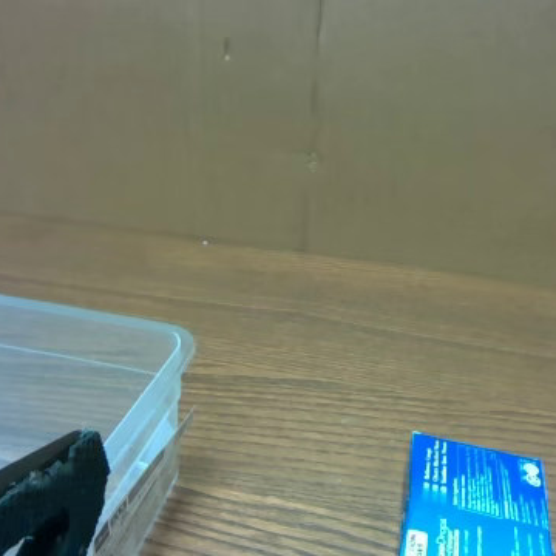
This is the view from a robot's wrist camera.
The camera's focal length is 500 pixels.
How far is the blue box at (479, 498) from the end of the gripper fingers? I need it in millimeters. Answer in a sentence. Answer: The distance from the fingertips to the blue box at (479, 498) is 221 millimeters.
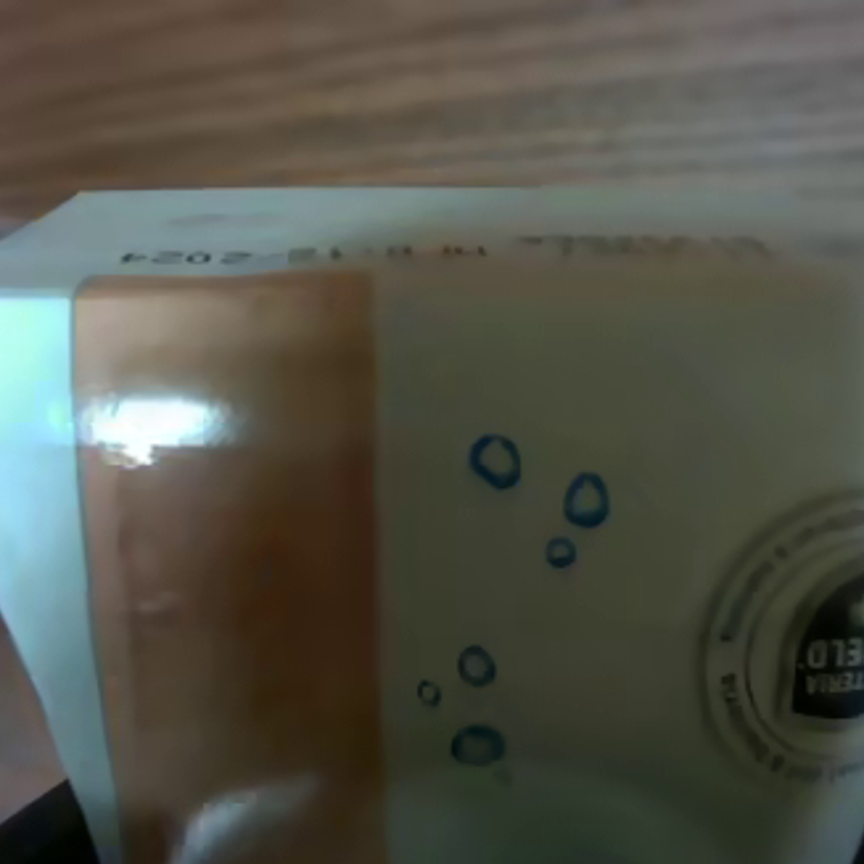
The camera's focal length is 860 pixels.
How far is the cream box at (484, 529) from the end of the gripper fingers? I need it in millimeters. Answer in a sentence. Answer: The distance from the fingertips to the cream box at (484, 529) is 44 millimeters.
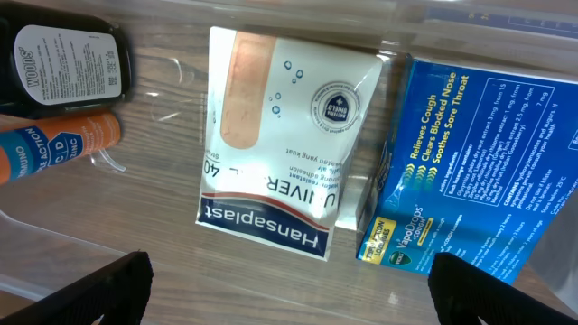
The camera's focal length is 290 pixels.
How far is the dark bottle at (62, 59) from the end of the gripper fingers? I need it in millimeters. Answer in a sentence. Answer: The distance from the fingertips to the dark bottle at (62, 59) is 154 millimeters.
